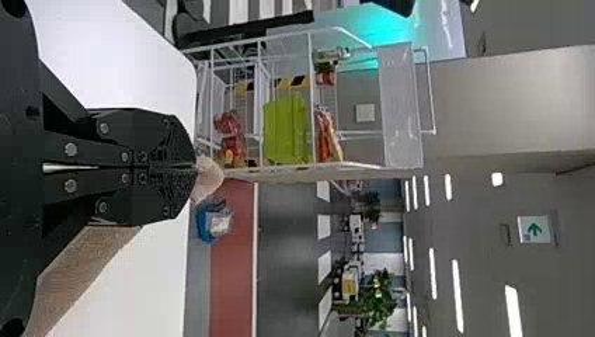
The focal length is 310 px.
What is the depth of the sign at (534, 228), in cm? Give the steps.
True size ≈ 21.4 cm
Edge pixels: (534, 216), (534, 242)
Apparent size = 242 - 216 = 26 px
Distance = focal length · true size / apparent size = 310 · 21.4 / 26 = 255.2 cm
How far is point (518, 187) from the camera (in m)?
3.19
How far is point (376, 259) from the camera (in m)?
12.27
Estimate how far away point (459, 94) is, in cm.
202.7
